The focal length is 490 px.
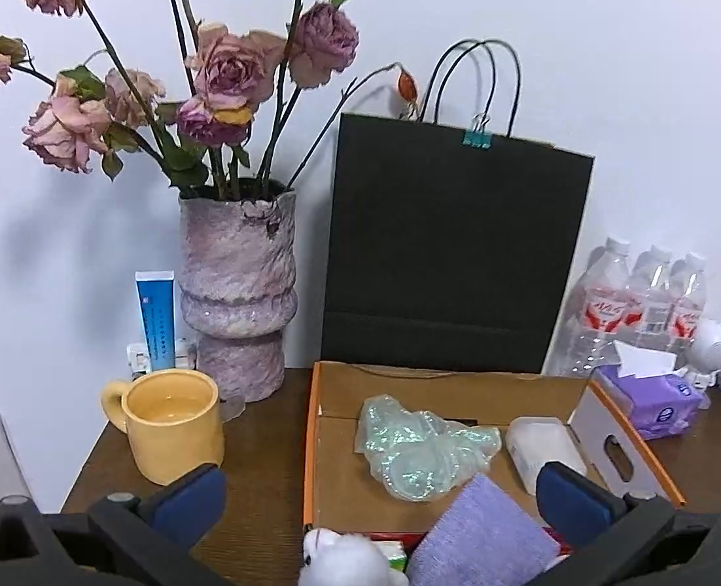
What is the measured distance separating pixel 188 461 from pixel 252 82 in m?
0.330

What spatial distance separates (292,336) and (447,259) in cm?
25.3

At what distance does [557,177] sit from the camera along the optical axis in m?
0.456

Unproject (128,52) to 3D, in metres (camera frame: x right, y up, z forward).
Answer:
(-0.284, 0.301, 0.501)

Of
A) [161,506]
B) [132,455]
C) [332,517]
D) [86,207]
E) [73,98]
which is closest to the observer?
[161,506]

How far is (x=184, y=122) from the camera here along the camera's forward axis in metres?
0.342

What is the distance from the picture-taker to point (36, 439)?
0.717m

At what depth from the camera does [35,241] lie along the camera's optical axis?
0.589 m

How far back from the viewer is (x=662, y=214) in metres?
0.594

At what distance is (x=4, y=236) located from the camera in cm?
58.2

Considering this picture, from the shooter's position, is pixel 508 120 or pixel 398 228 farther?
pixel 508 120

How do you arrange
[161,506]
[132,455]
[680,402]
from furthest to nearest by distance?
[680,402]
[132,455]
[161,506]

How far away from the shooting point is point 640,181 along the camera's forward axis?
22.71 inches

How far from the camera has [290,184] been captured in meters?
0.524

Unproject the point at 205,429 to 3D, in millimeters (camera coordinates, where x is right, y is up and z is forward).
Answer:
(-143, -121, 417)

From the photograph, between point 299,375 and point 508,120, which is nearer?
point 508,120

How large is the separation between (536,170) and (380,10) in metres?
0.259

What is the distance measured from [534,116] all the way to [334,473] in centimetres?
47.1

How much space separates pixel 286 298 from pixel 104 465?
269mm

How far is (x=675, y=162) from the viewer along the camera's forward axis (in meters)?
0.564

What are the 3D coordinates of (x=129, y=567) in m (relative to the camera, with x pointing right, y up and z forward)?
(-0.041, -0.046, 0.068)

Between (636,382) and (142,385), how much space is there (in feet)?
1.888

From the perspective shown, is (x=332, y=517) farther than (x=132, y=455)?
No
